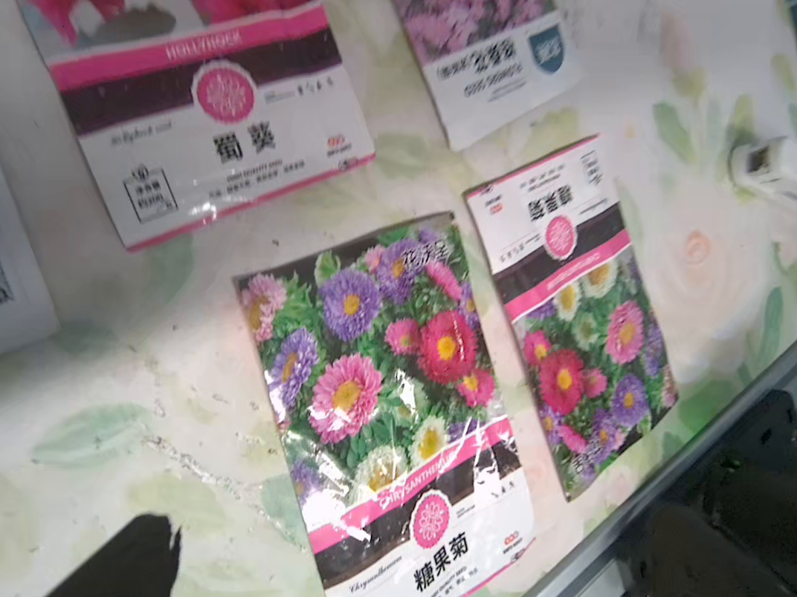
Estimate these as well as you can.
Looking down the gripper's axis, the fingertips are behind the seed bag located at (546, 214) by 19.7 centimeters.
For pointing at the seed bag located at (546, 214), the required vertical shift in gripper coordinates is down.
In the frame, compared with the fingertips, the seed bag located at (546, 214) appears higher.
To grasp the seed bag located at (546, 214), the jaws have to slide right.
